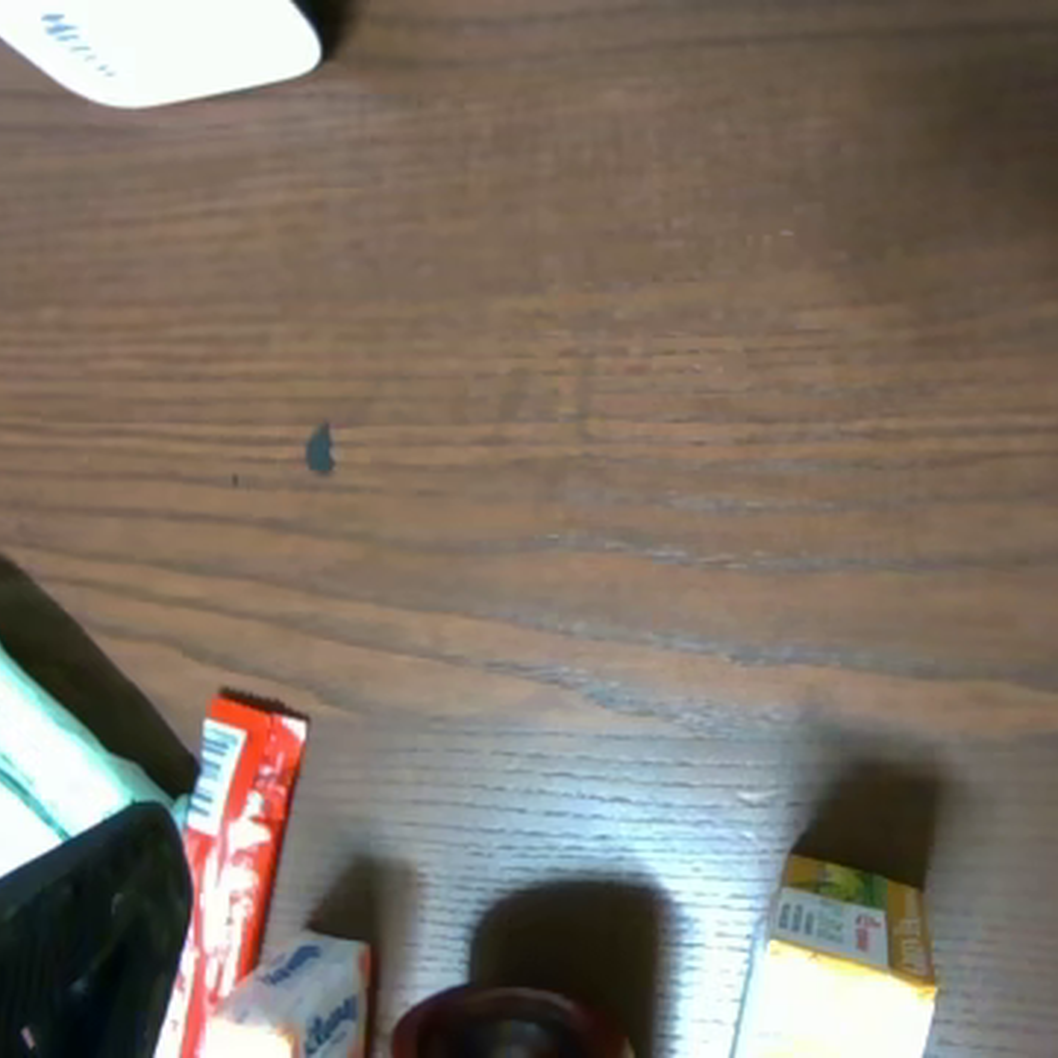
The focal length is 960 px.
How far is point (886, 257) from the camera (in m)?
0.26
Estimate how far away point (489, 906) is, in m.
0.28
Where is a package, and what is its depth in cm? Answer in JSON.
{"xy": [839, 988], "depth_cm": 20.9}
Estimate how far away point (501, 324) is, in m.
0.28
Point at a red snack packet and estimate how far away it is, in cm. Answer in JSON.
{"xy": [251, 736], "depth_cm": 29.8}
